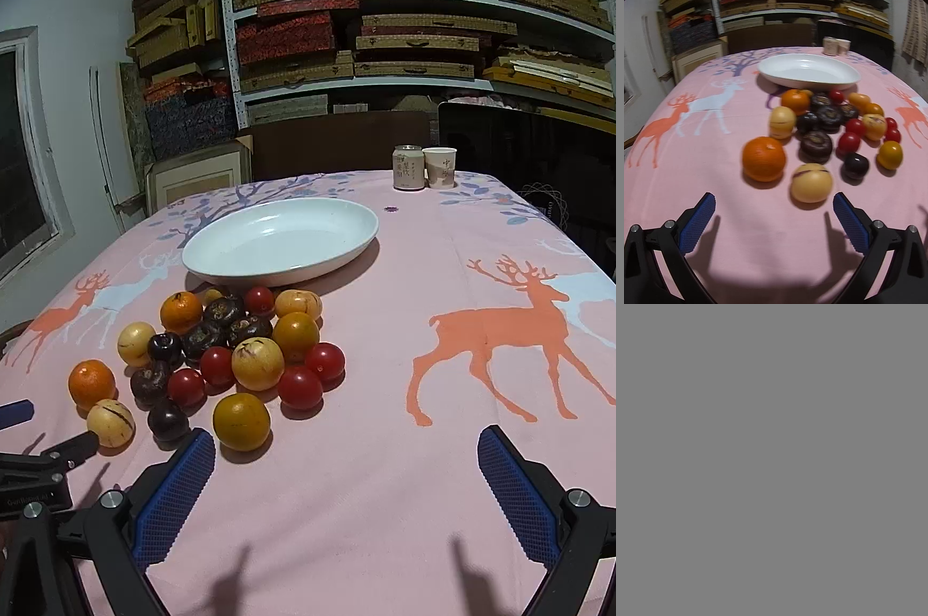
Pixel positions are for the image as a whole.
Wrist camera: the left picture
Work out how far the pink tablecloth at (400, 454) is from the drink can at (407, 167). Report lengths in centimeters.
57.3cm.
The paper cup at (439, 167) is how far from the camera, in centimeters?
58.3cm.
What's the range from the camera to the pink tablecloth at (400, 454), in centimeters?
17.7cm.
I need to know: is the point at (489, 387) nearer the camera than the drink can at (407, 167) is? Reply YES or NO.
YES.
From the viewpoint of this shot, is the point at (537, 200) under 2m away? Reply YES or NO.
YES.
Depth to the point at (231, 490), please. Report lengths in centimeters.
17.5cm.
